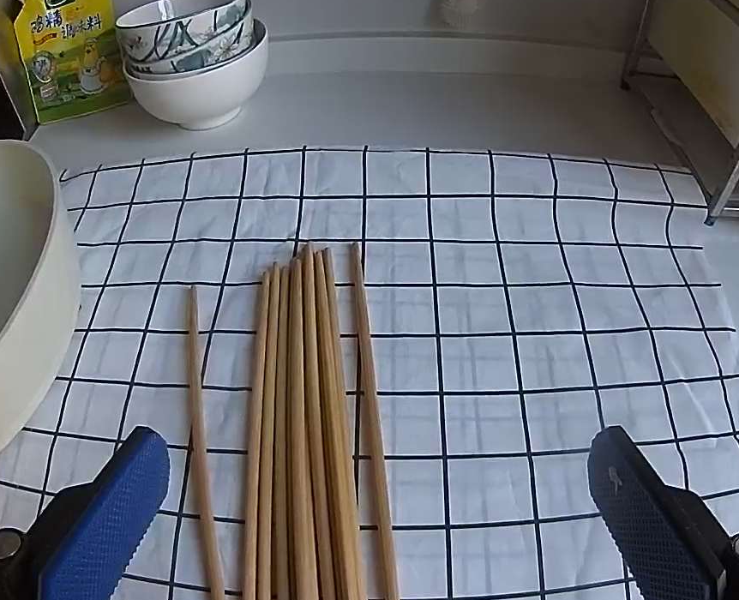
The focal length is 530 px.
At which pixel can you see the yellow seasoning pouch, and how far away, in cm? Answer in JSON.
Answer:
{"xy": [66, 45], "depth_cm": 44.5}

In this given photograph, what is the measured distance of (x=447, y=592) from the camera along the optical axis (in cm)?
22.8

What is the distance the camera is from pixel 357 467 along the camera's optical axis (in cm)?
27.0

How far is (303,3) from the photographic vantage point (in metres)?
0.46

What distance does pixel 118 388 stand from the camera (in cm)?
29.7

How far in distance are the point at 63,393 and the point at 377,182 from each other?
0.871ft

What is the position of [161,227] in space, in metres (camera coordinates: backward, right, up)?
(-0.375, -0.157, 0.055)

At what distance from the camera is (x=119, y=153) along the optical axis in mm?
450

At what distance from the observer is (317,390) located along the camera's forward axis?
0.947ft

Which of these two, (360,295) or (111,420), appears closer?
(111,420)

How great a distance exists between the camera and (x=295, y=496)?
252mm

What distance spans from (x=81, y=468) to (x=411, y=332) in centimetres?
21.7

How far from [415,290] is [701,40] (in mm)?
333

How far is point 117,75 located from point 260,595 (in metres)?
0.50

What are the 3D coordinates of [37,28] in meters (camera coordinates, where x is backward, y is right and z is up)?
(-0.425, -0.356, 0.289)

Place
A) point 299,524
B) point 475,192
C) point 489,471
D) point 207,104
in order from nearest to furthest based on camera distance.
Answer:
point 299,524, point 489,471, point 475,192, point 207,104

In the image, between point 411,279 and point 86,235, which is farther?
point 86,235

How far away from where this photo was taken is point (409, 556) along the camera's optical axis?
240 mm
